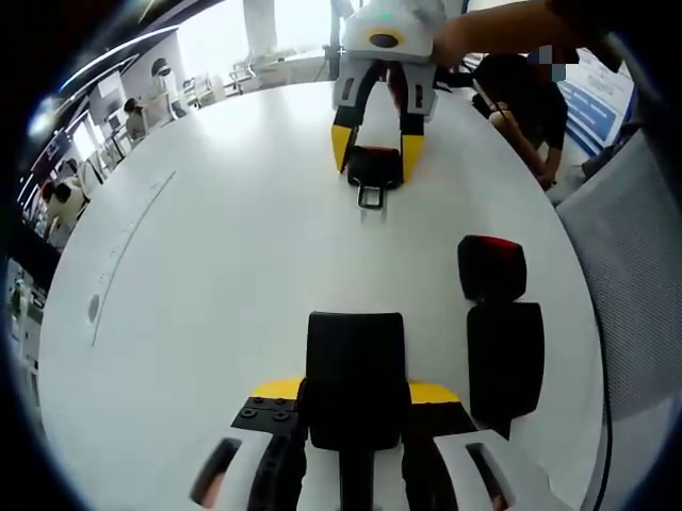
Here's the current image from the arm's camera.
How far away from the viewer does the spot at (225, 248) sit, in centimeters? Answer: 16.9 centimeters.
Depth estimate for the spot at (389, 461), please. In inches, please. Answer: 3.8 inches.
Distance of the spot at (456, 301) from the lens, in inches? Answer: 5.8 inches.
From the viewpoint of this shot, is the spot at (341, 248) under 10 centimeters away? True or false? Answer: False.
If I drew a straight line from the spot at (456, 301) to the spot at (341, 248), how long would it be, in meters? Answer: 0.093 meters.
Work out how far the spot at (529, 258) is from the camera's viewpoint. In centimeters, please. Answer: 16.6 centimeters.
